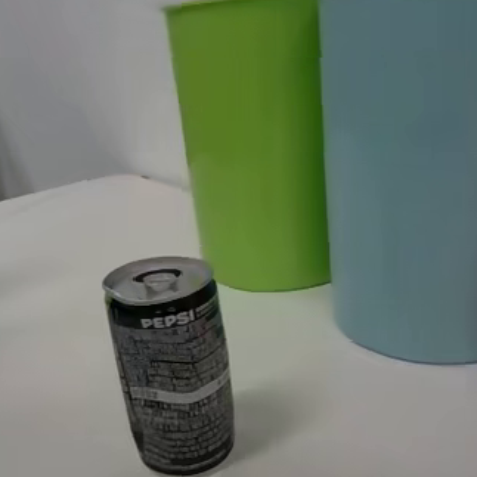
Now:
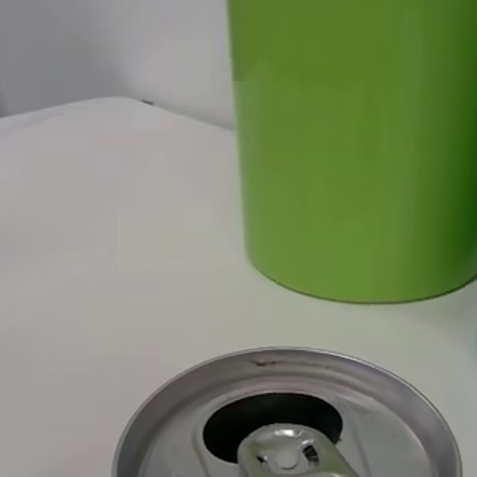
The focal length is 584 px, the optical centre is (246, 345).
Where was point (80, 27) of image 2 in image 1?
[95, 122]
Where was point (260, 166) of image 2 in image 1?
[204, 210]
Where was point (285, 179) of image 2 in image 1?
[218, 217]
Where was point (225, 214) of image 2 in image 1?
[194, 248]
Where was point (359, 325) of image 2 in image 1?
[267, 303]
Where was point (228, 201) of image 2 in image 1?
[197, 240]
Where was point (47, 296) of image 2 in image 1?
[75, 297]
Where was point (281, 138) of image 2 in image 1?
[213, 193]
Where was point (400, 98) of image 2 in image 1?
[274, 168]
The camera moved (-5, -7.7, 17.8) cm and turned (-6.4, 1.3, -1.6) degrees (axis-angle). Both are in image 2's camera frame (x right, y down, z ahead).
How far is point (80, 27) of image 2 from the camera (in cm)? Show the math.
Match in image 1: (95, 122)
Lens distortion: too large to triangulate
Depth by eye ≈ 76.5 cm
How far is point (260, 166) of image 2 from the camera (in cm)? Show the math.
Match in image 1: (204, 210)
Lens distortion: small
Corrected for the turn = (204, 210) rotated by (6.4, -1.3, 1.6) degrees = (194, 137)
Disparity in x = 194 − 260 = -66 px
Pixels from centre = 194 − 246 = -52 px
Depth = (focal length × move right − pixels from centre × move ahead) ÷ disparity = (584 × (-5) − (-52) × 17.8) ÷ (-66) = (-2920 − (-925.6)) ÷ (-66) = -1994.4 ÷ (-66) = 30.2 cm
